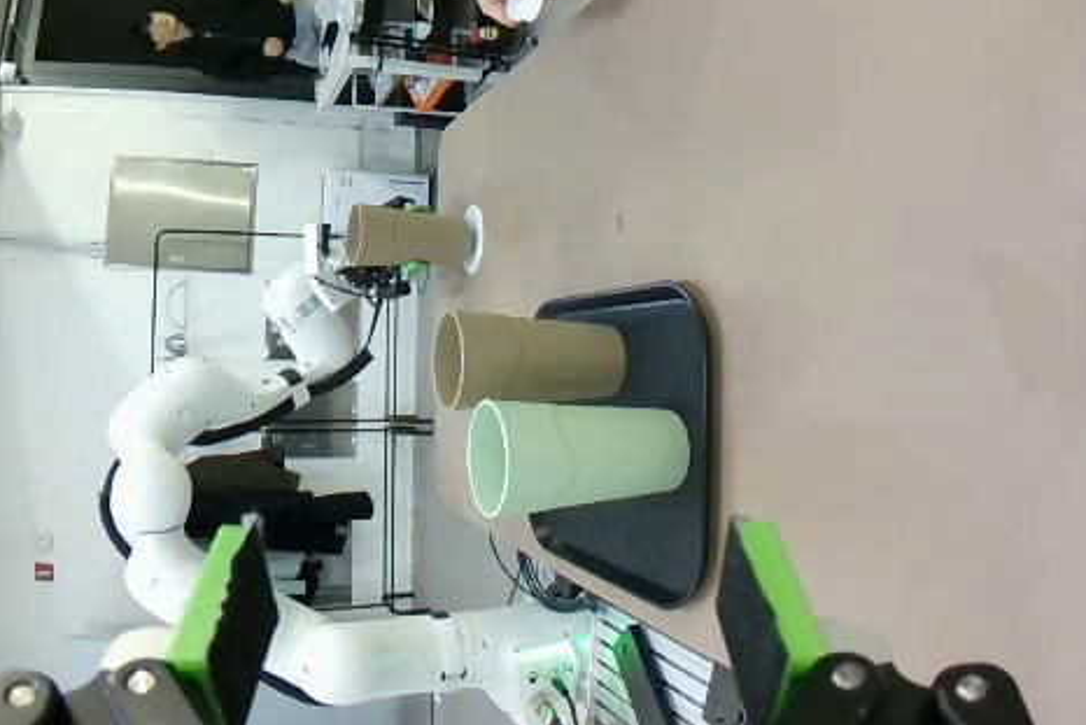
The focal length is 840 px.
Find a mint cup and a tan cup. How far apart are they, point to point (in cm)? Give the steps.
Mint cup: pixel (534, 455), depth: about 58.0 cm
Tan cup: pixel (488, 355), depth: about 68.2 cm
Offset across the image: about 7.1 cm
Depth offset = 68.2 - 58.0 = 10.2 cm
Straight-line distance = sqrt(offset across the image^2 + depth offset^2) = sqrt(7.1^2 + 10.2^2) = 12.4 cm
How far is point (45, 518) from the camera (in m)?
4.14
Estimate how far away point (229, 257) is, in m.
4.48
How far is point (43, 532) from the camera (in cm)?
413.1
